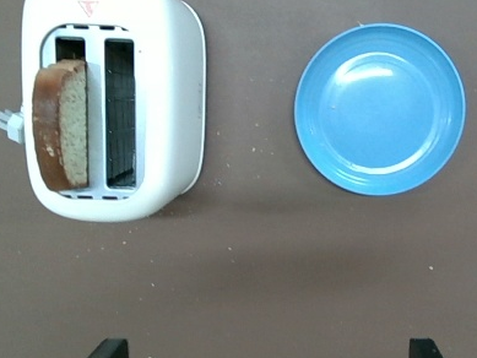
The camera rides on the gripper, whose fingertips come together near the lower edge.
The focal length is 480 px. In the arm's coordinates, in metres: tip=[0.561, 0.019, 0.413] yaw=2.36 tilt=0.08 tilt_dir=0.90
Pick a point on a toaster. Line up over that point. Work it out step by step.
Toaster: pixel (168, 77)
Where the gripper would land: (289, 161)
Error right in the picture ≈ -0.101 m
Error up in the picture ≈ 0.099 m
Picture right, in the arm's axes = (cos(yaw), sin(yaw)) = (cos(2.36), sin(2.36)) = (-0.710, 0.704)
Picture up, in the arm's axes = (-sin(yaw), cos(yaw)) = (-0.704, -0.710)
Move = error right × picture right + error up × picture up = -0.101 × (-0.710, 0.704) + 0.099 × (-0.704, -0.710) = (0.002, -0.141) m
Target = tip + move = (0.561, 0.019) + (0.002, -0.141) = (0.563, -0.122) m
Length of the move = √(0.002² + (-0.141)²) = 0.141 m
Already lined up (within 0.02 m)? 0.141 ≥ 0.02, so no
